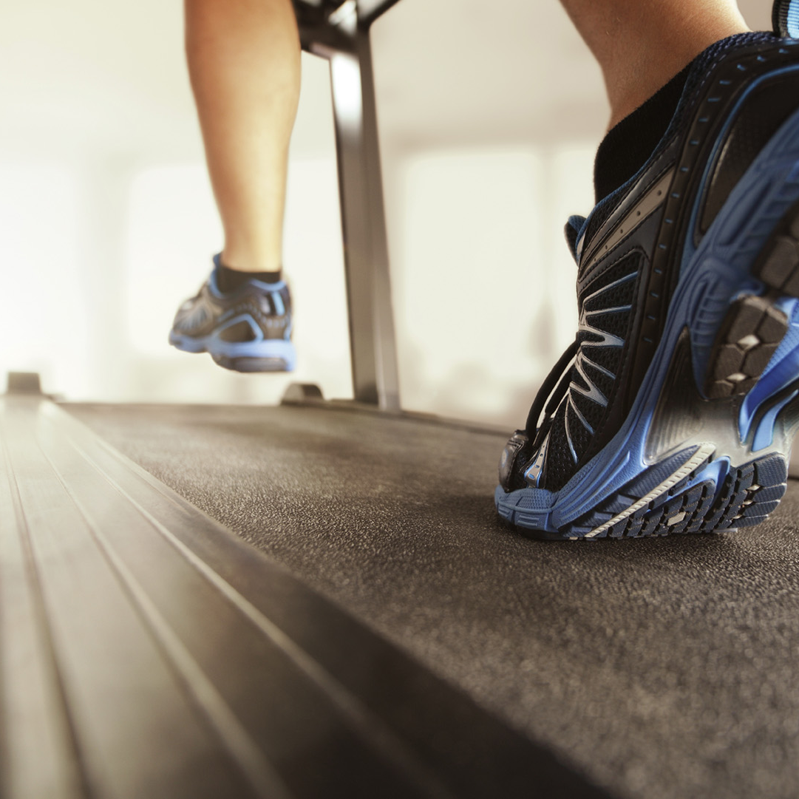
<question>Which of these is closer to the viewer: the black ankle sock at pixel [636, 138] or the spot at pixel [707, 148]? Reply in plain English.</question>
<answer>I'd say the spot at pixel [707, 148].</answer>
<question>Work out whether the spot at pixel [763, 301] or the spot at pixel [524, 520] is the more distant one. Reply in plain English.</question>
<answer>The spot at pixel [524, 520], by depth.</answer>
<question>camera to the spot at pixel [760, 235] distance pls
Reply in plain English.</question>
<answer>Its depth is about 31.4 cm.</answer>
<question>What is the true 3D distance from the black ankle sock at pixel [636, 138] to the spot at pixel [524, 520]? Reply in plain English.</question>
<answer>Straight line: 20.9 cm.</answer>
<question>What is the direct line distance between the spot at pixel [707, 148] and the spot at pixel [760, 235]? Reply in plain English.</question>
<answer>Close to 5.1 cm.</answer>
